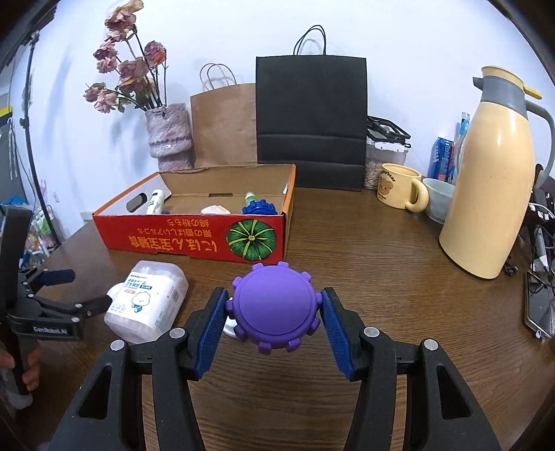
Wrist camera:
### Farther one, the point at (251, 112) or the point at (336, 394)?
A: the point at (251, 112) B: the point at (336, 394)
A: the point at (251, 112)

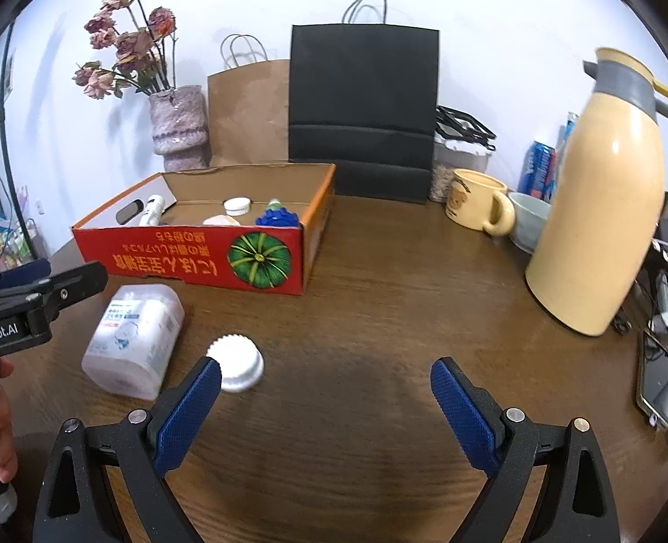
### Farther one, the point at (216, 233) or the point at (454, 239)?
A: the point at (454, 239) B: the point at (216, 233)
A: the point at (454, 239)

